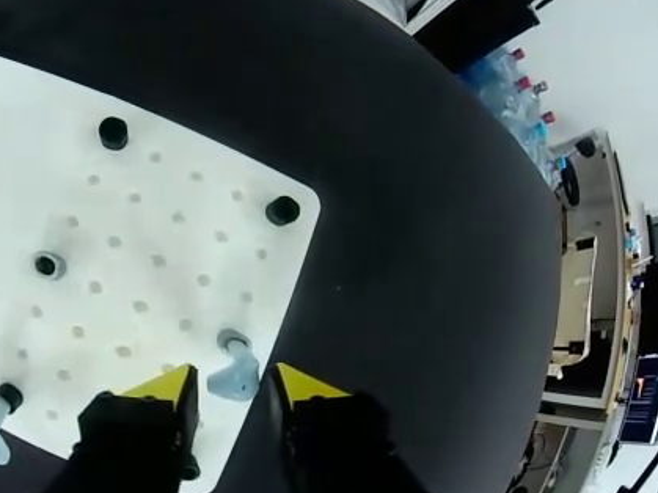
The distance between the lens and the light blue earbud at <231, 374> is 4 inches.
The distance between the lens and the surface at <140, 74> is 5 inches.
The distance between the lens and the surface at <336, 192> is 7 inches.
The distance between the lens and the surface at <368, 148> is 8 inches.
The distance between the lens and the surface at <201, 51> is 6 inches.
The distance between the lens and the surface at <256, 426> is 5 inches.
